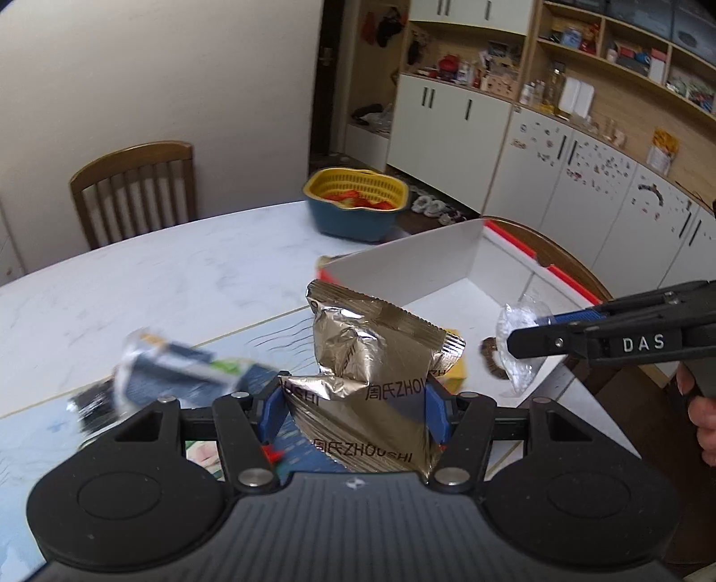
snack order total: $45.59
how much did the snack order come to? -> the snack order came to $45.59.
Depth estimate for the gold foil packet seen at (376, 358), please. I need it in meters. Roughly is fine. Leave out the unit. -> 0.13
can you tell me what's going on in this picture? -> a black gripper holds a shiny packet over a cluttered white table with an open box and a basket on it, while another gripper reaches in from the right, with a chair and white cabinets in the background.
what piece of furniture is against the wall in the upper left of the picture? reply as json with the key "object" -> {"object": "wooden chair"}
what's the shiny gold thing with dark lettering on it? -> it's a gold foil packet.
